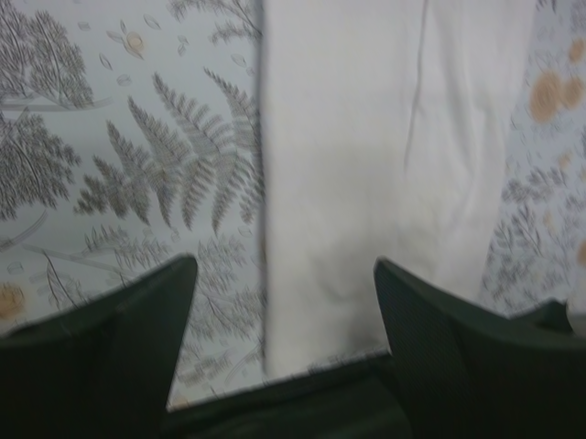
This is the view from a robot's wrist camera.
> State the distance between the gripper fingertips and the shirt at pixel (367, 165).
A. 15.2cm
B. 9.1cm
A
